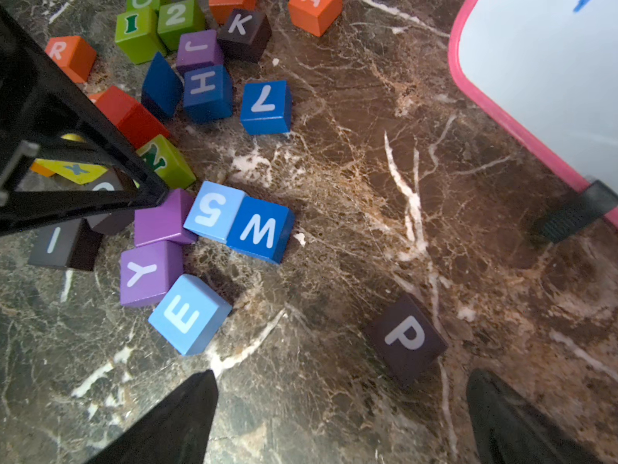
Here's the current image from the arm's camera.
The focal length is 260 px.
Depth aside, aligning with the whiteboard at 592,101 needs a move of 111 mm to the right and 87 mm up.
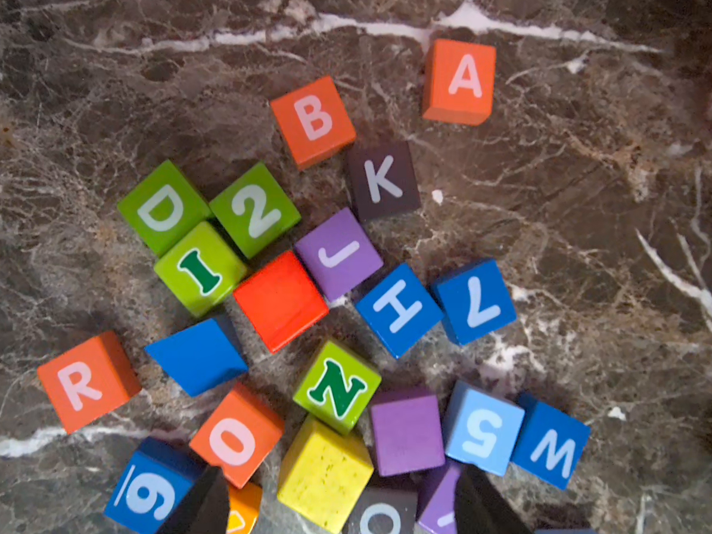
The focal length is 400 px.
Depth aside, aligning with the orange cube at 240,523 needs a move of 42 mm to the left and 81 mm down.
